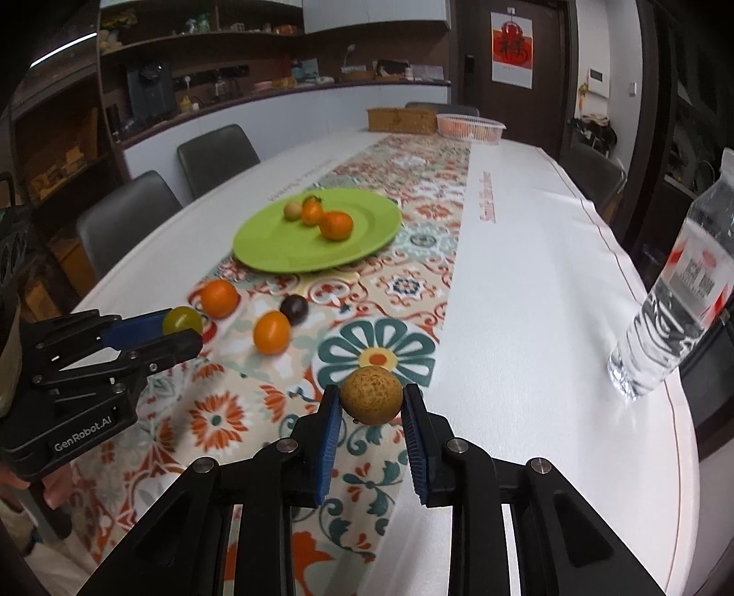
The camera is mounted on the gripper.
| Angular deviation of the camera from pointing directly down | 48° |
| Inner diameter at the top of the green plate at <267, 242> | 19.3 cm |
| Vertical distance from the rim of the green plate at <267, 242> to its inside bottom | 1.7 cm |
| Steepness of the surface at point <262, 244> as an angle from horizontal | 19° |
